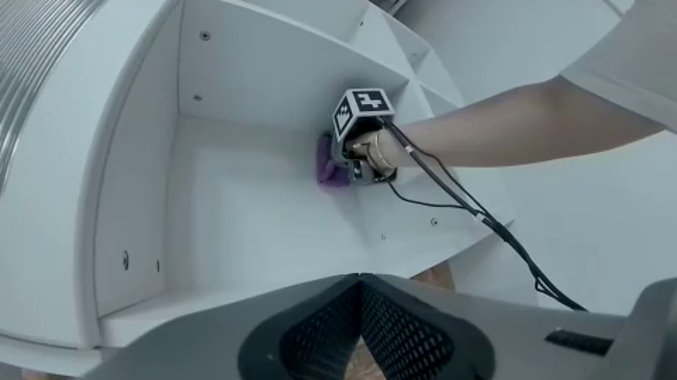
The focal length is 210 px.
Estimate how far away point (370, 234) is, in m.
0.465
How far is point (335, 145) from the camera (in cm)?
36.9
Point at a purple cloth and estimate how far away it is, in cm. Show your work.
Pixel: (331, 175)
Endpoints: (329, 133), (334, 185)
Size in the image = sqrt((334 - 329)^2 + (185 - 133)^2) = 52 px
Actual size ≈ 12.3 cm
Distance from the camera = focal length * actual size / size in the image = 210 * 12.3 / 52 = 49.7 cm
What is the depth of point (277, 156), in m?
0.426
